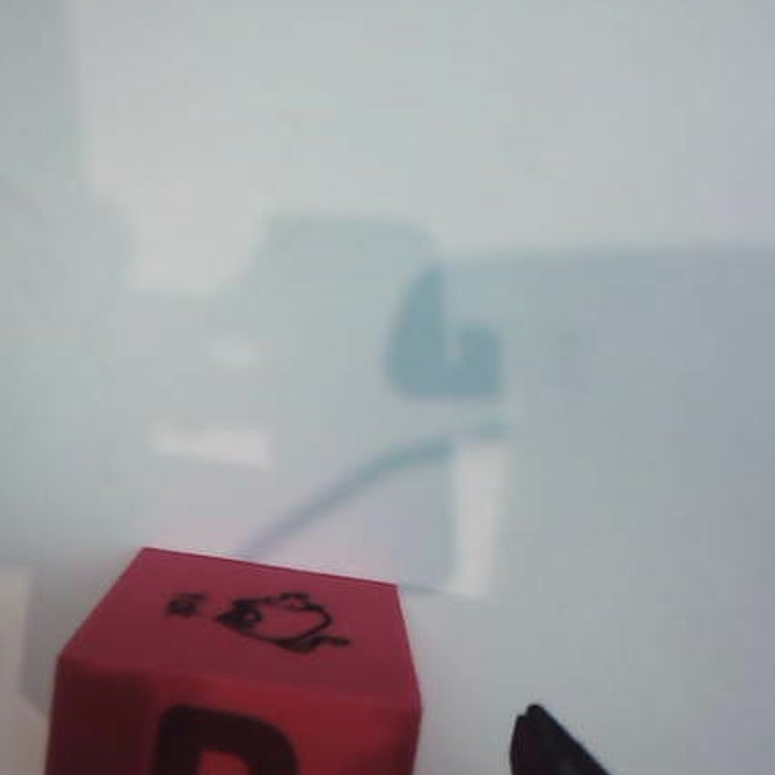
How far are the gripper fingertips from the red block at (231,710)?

11 millimeters.

